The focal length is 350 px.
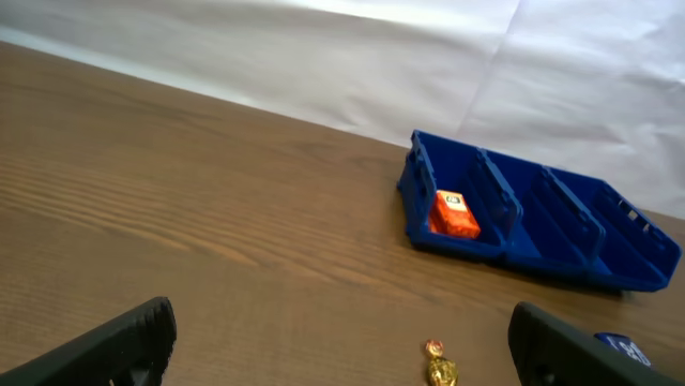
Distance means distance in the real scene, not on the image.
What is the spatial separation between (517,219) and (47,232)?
0.446 metres

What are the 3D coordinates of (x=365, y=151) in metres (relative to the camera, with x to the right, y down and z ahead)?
(0.050, -0.070, 0.573)

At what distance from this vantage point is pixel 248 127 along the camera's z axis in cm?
54.2

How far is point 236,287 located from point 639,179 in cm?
73.6

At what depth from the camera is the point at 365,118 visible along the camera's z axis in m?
0.599

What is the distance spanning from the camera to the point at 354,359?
266 millimetres

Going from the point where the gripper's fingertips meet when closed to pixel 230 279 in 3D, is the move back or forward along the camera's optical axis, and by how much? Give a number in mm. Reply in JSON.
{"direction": "forward", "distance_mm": 203}

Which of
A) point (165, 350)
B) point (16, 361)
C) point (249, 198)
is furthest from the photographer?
point (249, 198)

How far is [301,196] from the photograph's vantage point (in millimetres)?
424

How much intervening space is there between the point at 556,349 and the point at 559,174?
0.511 meters

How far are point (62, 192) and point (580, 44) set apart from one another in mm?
697

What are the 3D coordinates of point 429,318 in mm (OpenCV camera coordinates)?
(87, 114, 317)

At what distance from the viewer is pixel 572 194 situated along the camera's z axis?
427 millimetres

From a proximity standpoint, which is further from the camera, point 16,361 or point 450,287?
point 450,287

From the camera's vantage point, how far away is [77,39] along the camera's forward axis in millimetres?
565

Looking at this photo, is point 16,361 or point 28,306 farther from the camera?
point 28,306

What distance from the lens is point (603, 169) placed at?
0.624m

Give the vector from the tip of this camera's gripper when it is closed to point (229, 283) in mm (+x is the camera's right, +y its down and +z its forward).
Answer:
(-90, 40, 198)

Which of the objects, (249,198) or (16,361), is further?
(249,198)

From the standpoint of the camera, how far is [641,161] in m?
0.613

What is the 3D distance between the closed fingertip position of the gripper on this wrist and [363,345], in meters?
0.202

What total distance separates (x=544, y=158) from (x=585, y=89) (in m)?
0.126

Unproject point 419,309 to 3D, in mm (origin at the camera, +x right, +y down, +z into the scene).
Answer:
(78, 108, 324)

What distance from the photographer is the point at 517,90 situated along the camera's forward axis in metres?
0.556

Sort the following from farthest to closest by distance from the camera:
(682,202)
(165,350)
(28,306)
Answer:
(682,202) → (28,306) → (165,350)

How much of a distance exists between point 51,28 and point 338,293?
2.084 feet

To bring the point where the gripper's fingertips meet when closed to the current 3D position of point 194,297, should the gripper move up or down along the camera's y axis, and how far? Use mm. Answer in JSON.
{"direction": "down", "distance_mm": 47}
